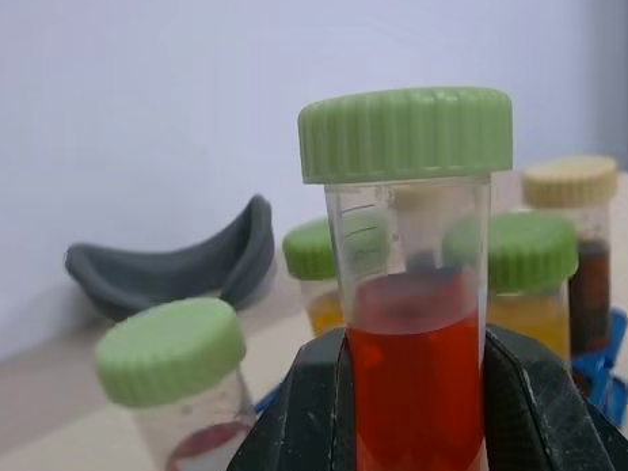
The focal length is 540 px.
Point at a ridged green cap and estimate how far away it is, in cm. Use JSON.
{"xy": [410, 133], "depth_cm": 7.1}
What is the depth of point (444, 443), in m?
0.086
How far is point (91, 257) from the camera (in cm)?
47.7
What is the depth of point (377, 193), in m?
0.076
